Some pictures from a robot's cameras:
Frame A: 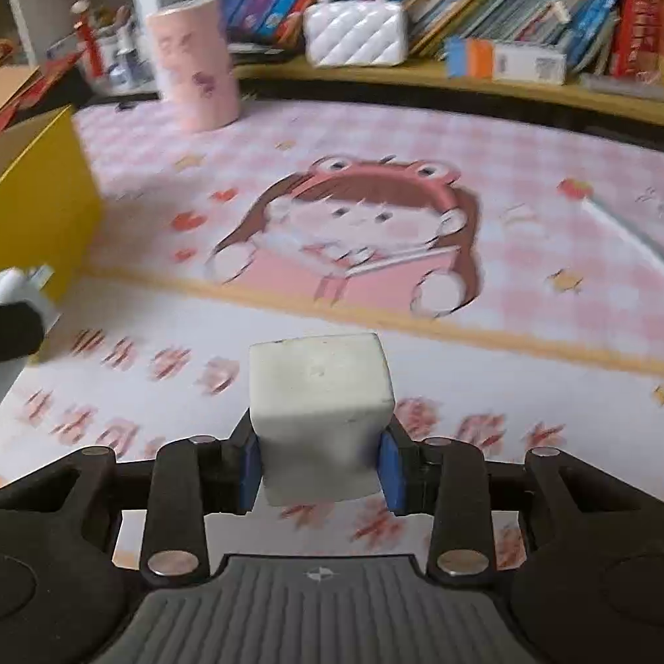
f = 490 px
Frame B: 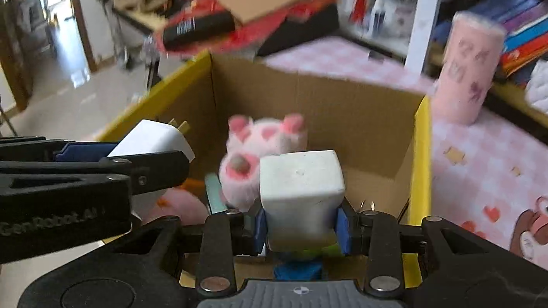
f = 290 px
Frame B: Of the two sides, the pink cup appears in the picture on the right.
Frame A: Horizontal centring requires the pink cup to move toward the right.
